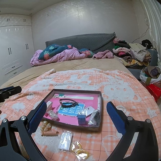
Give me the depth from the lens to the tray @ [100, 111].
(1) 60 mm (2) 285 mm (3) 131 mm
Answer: (2) 285 mm
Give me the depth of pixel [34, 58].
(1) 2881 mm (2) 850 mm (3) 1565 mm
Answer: (3) 1565 mm
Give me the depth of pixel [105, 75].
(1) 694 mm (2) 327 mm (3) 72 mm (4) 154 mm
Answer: (1) 694 mm
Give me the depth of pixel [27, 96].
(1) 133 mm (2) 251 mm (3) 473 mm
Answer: (3) 473 mm
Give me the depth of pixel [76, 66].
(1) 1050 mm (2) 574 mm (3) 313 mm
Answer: (1) 1050 mm
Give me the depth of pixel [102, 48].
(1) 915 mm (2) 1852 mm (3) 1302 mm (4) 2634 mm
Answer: (2) 1852 mm
